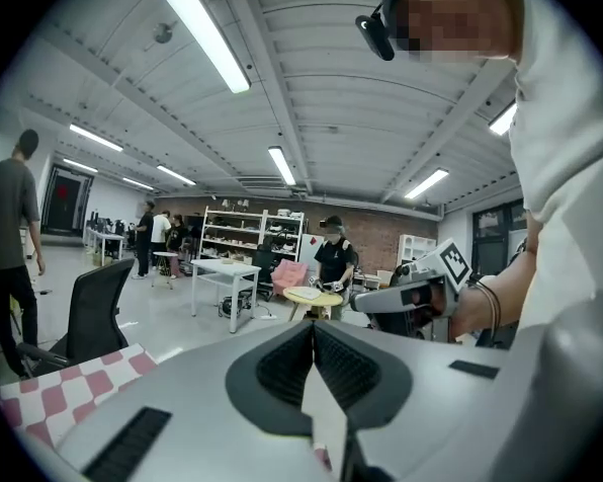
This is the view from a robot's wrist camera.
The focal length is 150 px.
The straight-line distance between the round table at (315, 297) and the spot at pixel (321, 137) is 2.32 m.
Seen from the camera, the round table at (315, 297) lies at a depth of 1.33 m.
The spot at pixel (284, 222) and the spot at pixel (237, 329) sit about 2.82 m from each other.
